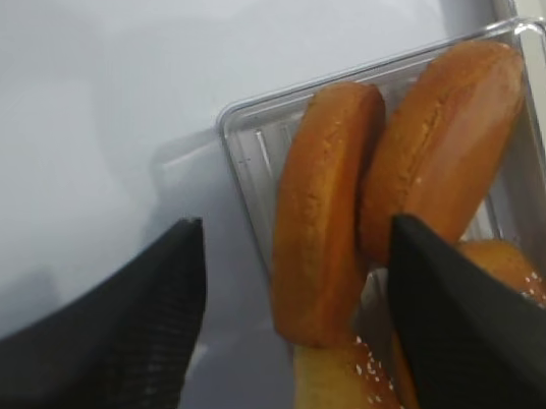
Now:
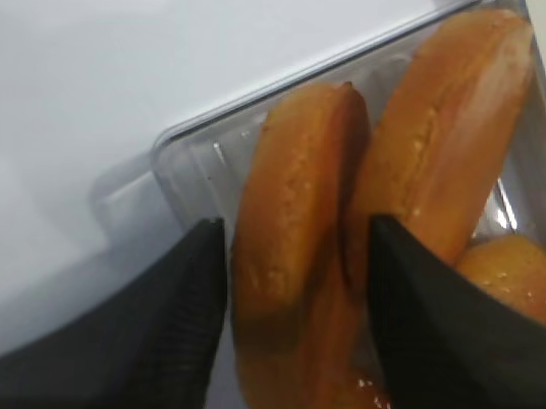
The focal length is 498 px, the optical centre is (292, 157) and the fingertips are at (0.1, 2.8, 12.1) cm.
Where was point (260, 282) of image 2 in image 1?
[299, 205]
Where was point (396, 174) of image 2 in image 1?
[406, 147]
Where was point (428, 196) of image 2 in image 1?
[430, 171]
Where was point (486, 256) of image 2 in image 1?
[474, 251]
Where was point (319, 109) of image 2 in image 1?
[352, 94]
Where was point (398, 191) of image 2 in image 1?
[406, 160]
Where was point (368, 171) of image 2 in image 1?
[384, 144]
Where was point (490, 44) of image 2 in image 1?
[487, 62]
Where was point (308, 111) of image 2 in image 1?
[344, 94]
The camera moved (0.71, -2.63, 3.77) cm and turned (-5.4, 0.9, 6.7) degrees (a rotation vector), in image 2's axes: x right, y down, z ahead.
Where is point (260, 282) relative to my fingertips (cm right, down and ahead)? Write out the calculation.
Match in image 1: (299, 205)
Lens distortion: small
With the camera's turn undone = (299, 205) rotated by (5.4, -0.9, -6.7) degrees = (294, 157)
Parallax in y = 157 - 282 = -125 px
Pixels from centre = 157 - 157 = 0 px
Depth = (focal length * move down - pixels from centre * move ahead) / parallax = (498 * (-2.63) - 0 * 3.77) / (-125) = (-1309.74 - 0) / (-125) = -1309.74 / (-125) = 10.5 cm
Right of the camera = (x - centre x) * depth / focal length = (260 - 292) * 10.5 / 498 = -0.7 cm
Down from the camera = (y - centre y) * depth / focal length = (282 - 157) * 10.5 / 498 = 2.6 cm
From the fingertips = (right, down, depth) - fingertips = (-0.7, 2.6, 10.5) - (0.1, 2.8, 12.1) = (-0.8, -0.2, -1.6) cm
Would closing now pinch that exact spot? yes
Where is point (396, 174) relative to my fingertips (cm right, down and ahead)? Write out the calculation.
Match in image 1: (406, 147)
Lens distortion: small
With the camera's turn undone = (406, 147) rotated by (5.4, -0.9, -6.7) degrees = (394, 87)
Parallax in y = 87 - 174 = -87 px
Pixels from centre = 87 - 157 = -70 px
Depth = (focal length * move down - pixels from centre * move ahead) / parallax = (498 * (-2.63) - (-70) * 3.77) / (-87) = (-1309.74 - (-263.9)) / (-87) = -1045.84 / (-87) = 12.0 cm
Right of the camera = (x - centre x) * depth / focal length = (396 - 292) * 12.0 / 498 = 2.5 cm
Down from the camera = (y - centre y) * depth / focal length = (174 - 157) * 12.0 / 498 = 0.4 cm
From the fingertips = (right, down, depth) - fingertips = (2.5, 0.4, 12.0) - (0.1, 2.8, 12.1) = (2.4, -2.4, -0.1) cm
Would closing now pinch that exact spot? no
